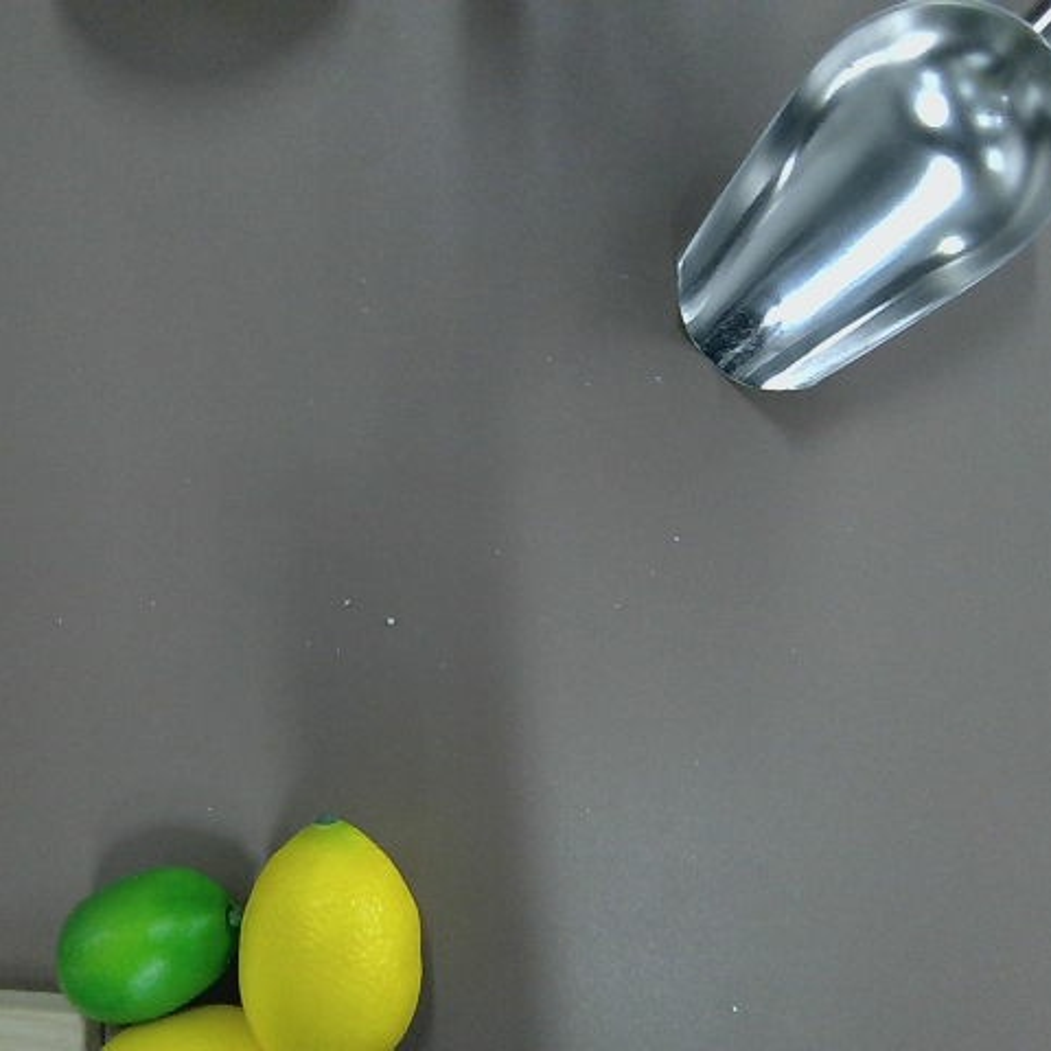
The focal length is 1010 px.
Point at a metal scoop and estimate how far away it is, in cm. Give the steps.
Location: (918, 158)
Edges: (808, 77), (997, 265)
Apparent span = sqrt((997 - 808)**2 + (265 - 77)**2) = 267 px
Real span ~ 9.5 cm
Depth = focal length * real span / apparent span = 1010 * 9.5 / 267 = 35.9 cm
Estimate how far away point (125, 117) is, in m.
0.43
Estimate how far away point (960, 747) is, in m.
0.39
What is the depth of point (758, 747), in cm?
39.3
